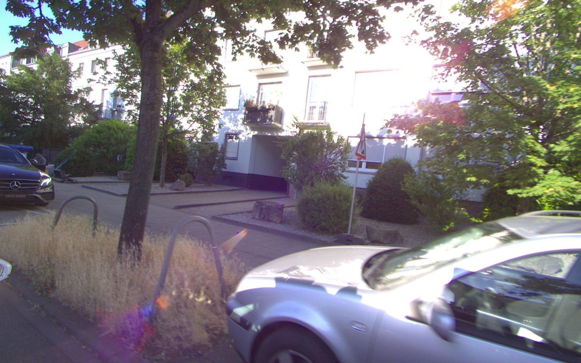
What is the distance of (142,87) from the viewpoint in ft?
12.6

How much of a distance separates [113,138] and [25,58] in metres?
14.5

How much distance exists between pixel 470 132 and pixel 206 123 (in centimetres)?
1027

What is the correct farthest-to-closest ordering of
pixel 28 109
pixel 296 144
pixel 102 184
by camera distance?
pixel 28 109 → pixel 102 184 → pixel 296 144

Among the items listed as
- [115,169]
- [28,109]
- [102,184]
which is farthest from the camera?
[28,109]

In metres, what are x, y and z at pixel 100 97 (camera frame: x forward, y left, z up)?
(26.84, 17.16, 7.96)

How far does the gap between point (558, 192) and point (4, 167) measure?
452 inches

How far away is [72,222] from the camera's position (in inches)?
240

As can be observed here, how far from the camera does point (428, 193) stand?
9290 mm

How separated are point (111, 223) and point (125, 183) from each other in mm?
10328

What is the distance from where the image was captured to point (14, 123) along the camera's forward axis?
64.6 feet

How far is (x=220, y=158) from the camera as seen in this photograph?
16881 millimetres

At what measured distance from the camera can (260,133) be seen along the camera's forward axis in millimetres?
17465

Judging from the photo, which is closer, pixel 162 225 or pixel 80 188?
pixel 162 225

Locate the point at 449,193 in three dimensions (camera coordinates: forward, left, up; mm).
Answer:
(9484, -5008, -113)

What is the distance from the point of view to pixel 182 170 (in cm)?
1913

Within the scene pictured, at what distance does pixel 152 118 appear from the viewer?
3.90 m

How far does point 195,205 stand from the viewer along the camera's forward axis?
34.7 ft

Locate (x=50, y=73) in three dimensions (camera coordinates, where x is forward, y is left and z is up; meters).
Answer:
(21.47, 17.32, 8.03)

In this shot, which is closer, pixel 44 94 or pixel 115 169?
pixel 115 169

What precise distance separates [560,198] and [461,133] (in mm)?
3588

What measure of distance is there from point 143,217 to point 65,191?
944 cm

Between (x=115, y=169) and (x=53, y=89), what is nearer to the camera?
(x=115, y=169)
